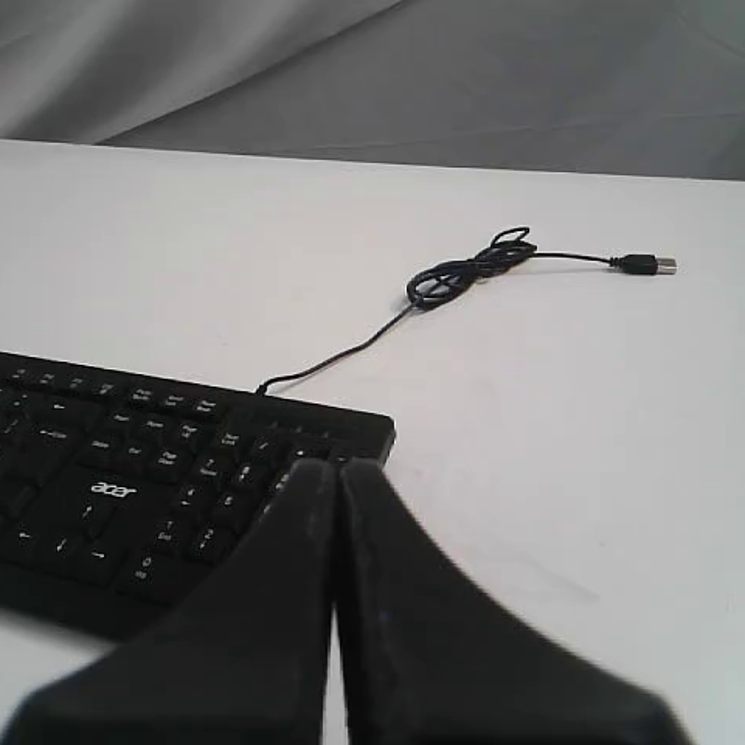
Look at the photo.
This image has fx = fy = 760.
the keyboard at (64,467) lateral displacement from the gripper axis = 4.9 in left
fingertip plane to the keyboard = 8.8 in
